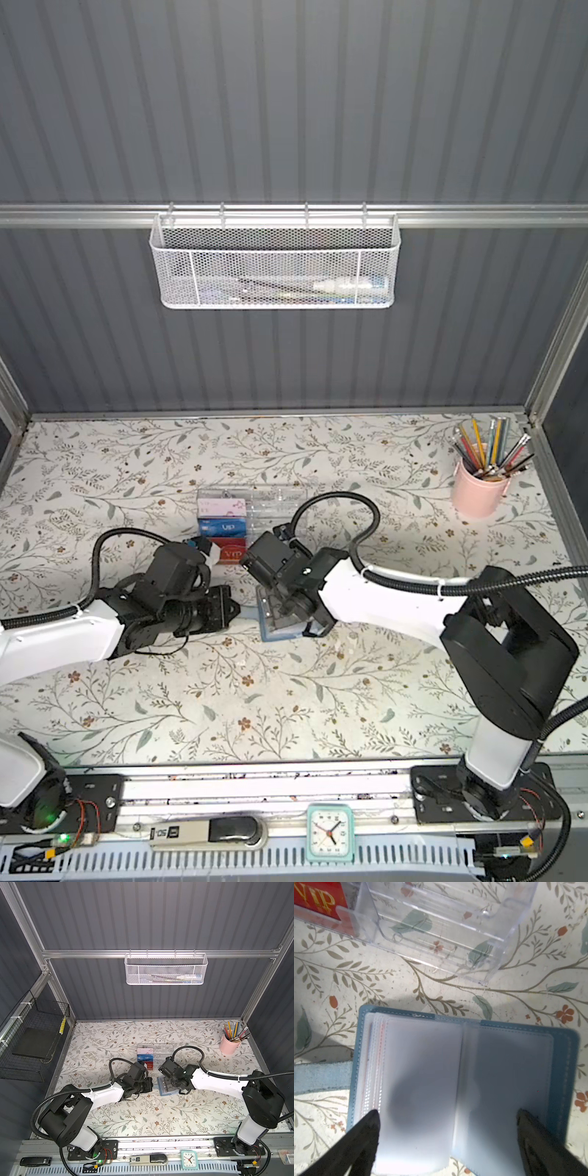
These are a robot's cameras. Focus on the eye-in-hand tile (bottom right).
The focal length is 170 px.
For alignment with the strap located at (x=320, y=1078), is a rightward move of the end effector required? No.
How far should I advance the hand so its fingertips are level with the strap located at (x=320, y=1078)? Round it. Approx. 3 cm.
